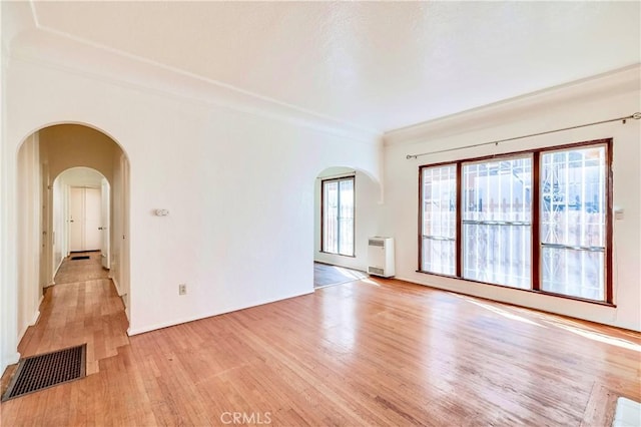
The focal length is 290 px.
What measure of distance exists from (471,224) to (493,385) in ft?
10.2

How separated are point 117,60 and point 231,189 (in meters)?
1.82

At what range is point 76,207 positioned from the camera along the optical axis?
9641 mm

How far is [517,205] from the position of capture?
4367 millimetres

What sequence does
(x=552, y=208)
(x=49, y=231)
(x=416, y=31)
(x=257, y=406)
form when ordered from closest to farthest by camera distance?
(x=257, y=406)
(x=416, y=31)
(x=552, y=208)
(x=49, y=231)

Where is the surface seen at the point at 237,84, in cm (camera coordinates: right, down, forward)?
(-99, -154, 349)

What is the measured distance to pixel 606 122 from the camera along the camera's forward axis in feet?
11.8

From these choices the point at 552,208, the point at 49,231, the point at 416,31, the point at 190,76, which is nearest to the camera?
the point at 416,31

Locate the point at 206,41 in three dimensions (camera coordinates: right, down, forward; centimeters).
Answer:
(-102, -154, 262)

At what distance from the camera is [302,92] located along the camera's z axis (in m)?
3.74

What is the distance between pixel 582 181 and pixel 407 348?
3208 mm

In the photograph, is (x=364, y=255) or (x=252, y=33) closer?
(x=252, y=33)

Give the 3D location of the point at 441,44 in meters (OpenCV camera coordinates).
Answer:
(1.10, -1.54, 2.66)

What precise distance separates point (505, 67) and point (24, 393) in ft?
17.0

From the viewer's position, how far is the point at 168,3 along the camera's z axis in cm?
215

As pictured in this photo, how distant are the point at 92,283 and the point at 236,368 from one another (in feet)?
15.3

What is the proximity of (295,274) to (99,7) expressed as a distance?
12.5 feet

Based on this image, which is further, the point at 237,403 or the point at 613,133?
the point at 613,133

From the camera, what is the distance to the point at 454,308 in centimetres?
419

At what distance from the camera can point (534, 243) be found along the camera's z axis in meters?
4.17

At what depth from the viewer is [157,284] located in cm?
341

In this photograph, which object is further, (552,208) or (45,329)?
(552,208)

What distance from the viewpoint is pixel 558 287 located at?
4.00 meters
